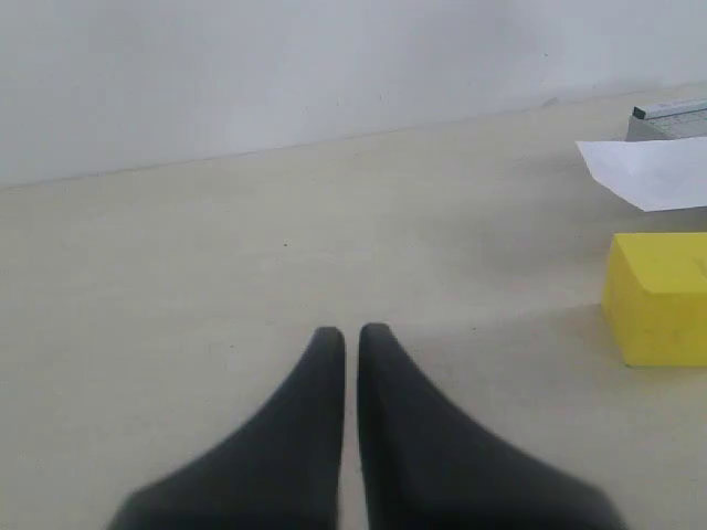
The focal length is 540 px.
<question>Checking: how far is the point at column 346, row 159 from my camera right now? Round it.</question>
<answer>64 centimeters</answer>
<question>Of the point at column 326, row 273 and the cube at column 658, row 296, which one is farther from the camera?</question>
<answer>the point at column 326, row 273</answer>
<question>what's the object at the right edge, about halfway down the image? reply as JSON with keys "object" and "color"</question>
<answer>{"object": "block", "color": "yellow"}</answer>
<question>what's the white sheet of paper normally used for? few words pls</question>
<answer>writing or printing on</answer>
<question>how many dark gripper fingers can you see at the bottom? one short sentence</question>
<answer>There are two dark gripper fingers.</answer>
